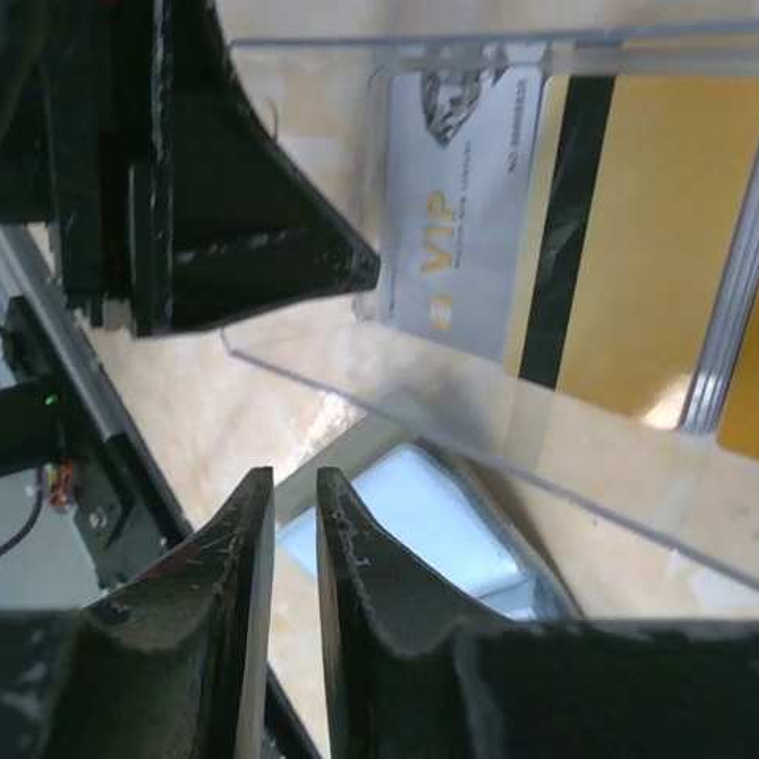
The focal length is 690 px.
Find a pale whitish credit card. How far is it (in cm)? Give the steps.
Pixel: (459, 109)
Edge pixels: (435, 341), (471, 49)
Size in the image = sqrt((471 - 435)**2 + (341 - 49)**2) = 294 px
Physical size ~ 9.4 cm
Depth = focal length * physical size / size in the image = 690 * 9.4 / 294 = 22.1 cm
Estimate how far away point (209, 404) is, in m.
0.365
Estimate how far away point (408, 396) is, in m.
0.258
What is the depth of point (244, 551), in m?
0.100
